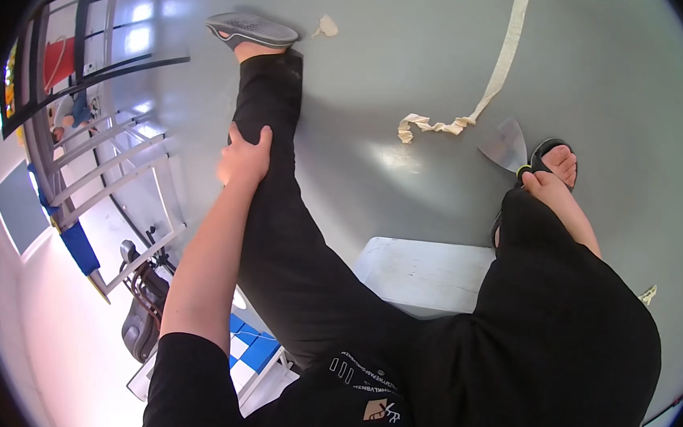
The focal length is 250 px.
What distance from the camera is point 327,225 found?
2.162 ft

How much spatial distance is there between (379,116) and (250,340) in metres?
1.751

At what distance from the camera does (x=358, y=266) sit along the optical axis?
56.1 cm

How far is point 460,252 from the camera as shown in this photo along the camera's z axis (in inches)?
20.63

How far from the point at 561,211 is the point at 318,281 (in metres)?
0.395

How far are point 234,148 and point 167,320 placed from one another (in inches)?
12.99

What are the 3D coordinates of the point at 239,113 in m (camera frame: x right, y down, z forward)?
(-0.221, -0.214, 0.466)

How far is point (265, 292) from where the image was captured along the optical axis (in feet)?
1.386

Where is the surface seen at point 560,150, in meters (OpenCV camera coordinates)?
(0.385, -0.113, 0.295)

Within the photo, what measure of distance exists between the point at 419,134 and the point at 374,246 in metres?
0.295

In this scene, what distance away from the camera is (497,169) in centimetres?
39.8

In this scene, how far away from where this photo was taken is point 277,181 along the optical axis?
1.429ft

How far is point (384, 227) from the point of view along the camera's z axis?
592 mm

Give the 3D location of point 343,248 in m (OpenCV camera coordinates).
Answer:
(0.005, 0.094, 0.665)

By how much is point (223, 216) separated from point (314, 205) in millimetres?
325

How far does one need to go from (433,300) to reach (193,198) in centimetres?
121.6

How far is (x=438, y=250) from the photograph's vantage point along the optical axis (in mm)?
541

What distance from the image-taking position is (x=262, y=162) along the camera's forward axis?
432 mm
